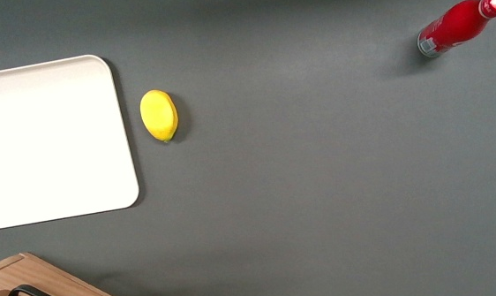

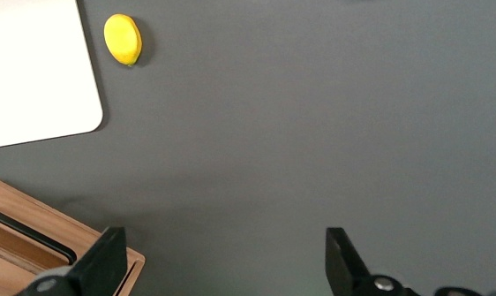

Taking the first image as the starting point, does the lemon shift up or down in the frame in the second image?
up
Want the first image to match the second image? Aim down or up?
down
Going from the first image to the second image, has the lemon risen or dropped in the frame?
risen
